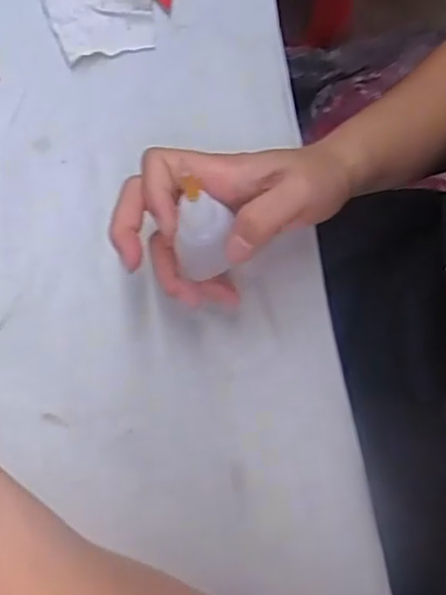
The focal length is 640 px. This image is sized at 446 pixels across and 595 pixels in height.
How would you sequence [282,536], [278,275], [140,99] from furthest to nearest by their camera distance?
1. [140,99]
2. [278,275]
3. [282,536]

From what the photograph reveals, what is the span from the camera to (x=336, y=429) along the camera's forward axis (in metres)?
0.34

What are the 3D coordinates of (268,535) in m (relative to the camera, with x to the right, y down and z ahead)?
(0.022, 0.113, 0.326)

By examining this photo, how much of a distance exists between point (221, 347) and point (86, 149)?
0.474 ft

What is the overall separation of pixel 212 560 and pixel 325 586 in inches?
2.08

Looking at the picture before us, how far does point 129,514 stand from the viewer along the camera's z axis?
32.9cm

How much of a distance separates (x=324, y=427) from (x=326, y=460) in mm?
16

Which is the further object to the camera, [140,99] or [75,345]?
[140,99]

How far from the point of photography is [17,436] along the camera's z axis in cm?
34.2

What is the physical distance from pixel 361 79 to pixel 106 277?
0.86 m

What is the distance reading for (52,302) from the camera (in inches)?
14.22

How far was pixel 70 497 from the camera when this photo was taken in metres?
0.33

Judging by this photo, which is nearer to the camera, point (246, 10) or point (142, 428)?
point (142, 428)

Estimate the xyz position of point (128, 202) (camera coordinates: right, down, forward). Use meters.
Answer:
(-0.046, -0.047, 0.313)

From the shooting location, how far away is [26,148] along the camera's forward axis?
38.8 centimetres

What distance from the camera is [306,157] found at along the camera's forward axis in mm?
316

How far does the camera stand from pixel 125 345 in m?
0.35

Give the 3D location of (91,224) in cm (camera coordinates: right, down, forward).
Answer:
(-7.6, -4.3, 37.2)

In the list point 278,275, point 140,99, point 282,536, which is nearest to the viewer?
point 282,536

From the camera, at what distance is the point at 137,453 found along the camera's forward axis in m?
0.34

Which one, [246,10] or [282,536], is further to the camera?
[246,10]

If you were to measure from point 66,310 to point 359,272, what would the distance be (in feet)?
0.68

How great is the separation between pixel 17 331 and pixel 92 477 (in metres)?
0.09
